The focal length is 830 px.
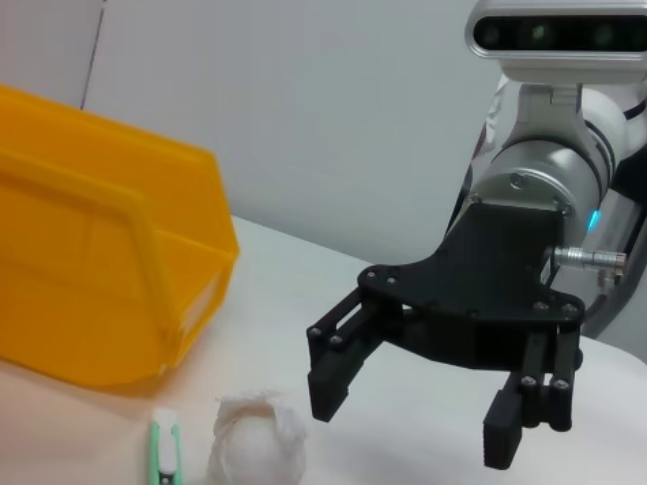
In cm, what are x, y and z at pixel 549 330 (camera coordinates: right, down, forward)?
(9.0, 3.5, 34.3)

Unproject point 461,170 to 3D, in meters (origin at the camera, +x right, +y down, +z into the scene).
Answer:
(0.139, -0.073, 0.850)

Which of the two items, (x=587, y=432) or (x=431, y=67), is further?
(x=431, y=67)

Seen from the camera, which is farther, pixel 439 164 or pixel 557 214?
pixel 439 164

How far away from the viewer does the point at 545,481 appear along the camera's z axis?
52.3 cm

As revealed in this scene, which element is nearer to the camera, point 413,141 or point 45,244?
point 45,244

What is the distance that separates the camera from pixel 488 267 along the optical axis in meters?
0.38

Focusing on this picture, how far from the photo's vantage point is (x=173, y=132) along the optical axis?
0.86 m

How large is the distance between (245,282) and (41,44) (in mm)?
353

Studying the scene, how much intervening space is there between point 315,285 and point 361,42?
258mm

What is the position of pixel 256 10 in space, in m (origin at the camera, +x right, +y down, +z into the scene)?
(-0.066, -0.232, 0.817)

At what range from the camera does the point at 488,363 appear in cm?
35.7

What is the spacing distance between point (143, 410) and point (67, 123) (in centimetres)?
20.1

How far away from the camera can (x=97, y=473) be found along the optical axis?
1.283 feet

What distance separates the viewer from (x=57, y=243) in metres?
0.42

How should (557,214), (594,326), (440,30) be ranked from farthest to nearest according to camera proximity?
(594,326), (440,30), (557,214)

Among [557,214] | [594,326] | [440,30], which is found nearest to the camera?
[557,214]

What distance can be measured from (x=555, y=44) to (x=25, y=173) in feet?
0.85

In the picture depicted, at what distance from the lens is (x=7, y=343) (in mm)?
448

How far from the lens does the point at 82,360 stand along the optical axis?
1.460ft

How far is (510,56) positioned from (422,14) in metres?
0.45

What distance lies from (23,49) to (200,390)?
0.49 meters

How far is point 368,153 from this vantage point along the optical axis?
851 mm
